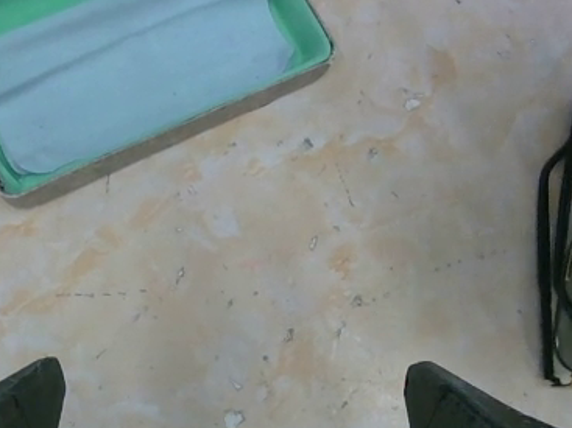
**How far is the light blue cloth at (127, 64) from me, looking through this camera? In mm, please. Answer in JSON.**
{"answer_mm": 270}

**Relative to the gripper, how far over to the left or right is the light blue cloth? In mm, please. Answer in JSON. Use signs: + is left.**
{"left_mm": 49}

